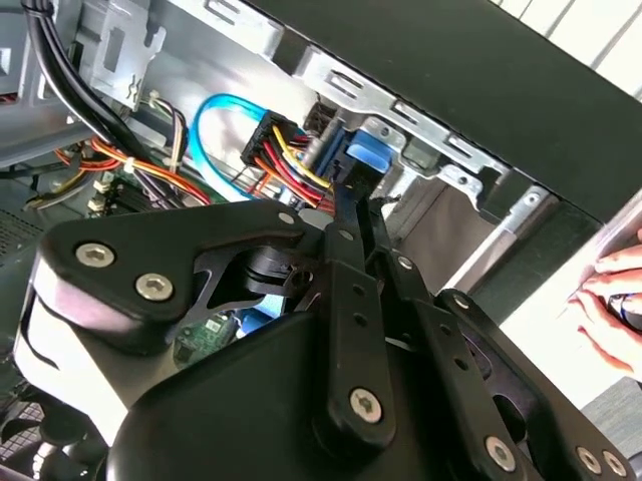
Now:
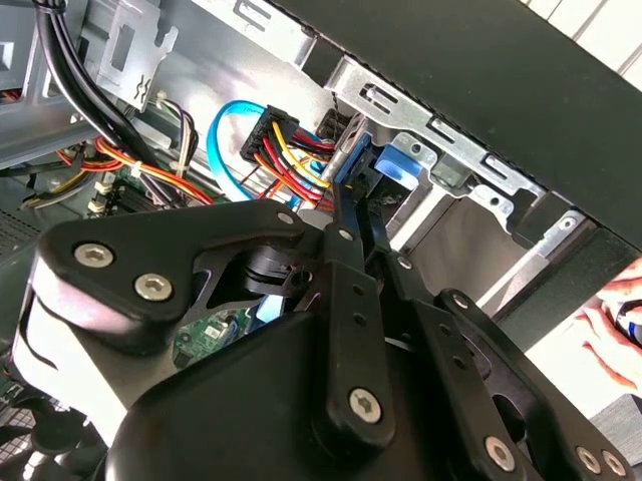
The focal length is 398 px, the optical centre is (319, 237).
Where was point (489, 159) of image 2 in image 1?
[452, 139]
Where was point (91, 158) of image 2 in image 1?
[90, 158]
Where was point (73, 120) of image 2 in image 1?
[70, 121]
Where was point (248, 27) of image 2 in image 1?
[218, 21]
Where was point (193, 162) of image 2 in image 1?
[184, 158]
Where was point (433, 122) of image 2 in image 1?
[397, 105]
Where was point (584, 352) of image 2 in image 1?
[579, 336]
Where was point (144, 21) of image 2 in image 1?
[134, 23]
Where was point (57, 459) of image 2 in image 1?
[65, 450]
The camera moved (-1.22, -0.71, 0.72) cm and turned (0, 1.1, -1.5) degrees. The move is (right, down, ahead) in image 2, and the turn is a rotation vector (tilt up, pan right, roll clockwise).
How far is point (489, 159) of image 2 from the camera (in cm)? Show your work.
In image 1: (452, 139)
Lens distortion: small
Without the rotation = (452, 139) rotated by (0, -1.1, 1.5) degrees = (446, 143)
Shift in x = 446 - 489 = -43 px
Pixels from centre = 446 - 319 = 127 px
Depth = (focal length · move right - pixels from centre · move ahead) / shift = (398 · (-1.22) - 127 · 0.72) / (-43) = (-485.56 - 91.44) / (-43) = -577 / (-43) = 13.4 cm
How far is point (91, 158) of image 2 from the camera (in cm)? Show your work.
In image 1: (90, 158)
Lens distortion: small
Without the rotation = (90, 158) rotated by (0, -1.1, 1.5) degrees = (82, 151)
Shift in x = 82 - 91 = -9 px, too small to triangulate
Estimated depth ≈ 30.3 cm
